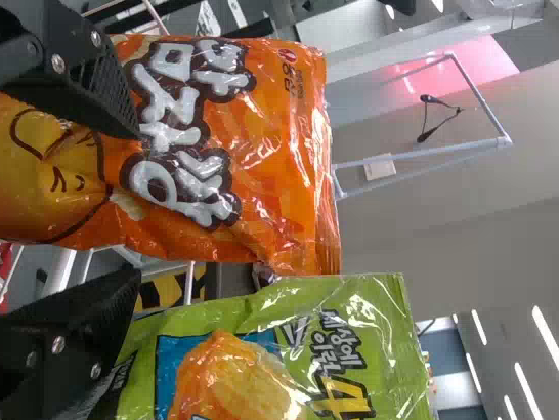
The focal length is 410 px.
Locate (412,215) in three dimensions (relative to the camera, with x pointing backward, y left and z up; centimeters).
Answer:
(-144.8, -47.8, -2.0)

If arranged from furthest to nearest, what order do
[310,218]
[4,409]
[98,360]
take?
1. [310,218]
2. [98,360]
3. [4,409]

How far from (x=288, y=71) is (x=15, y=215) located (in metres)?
0.162

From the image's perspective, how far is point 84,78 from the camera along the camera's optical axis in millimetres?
129

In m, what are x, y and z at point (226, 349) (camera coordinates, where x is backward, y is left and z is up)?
(-0.135, 0.017, -0.047)

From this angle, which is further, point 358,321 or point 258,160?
point 258,160

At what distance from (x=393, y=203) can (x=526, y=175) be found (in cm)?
45.9

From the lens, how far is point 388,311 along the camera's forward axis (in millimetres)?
157

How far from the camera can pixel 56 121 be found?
19.3 cm

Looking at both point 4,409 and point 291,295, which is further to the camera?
point 291,295

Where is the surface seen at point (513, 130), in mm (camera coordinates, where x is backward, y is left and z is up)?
(-1497, -886, 301)

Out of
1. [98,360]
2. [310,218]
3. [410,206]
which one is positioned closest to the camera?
[98,360]

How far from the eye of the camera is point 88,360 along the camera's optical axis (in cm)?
12.3

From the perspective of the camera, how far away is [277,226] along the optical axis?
0.201m

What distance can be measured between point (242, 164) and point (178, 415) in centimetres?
11.9

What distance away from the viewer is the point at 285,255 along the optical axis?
19.9 cm

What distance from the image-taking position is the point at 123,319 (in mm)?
140

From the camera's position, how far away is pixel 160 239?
205 millimetres

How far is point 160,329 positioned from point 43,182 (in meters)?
0.092

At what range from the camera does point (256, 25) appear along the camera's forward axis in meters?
1.691

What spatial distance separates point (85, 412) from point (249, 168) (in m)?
0.124

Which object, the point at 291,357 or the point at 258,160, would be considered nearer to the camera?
the point at 291,357
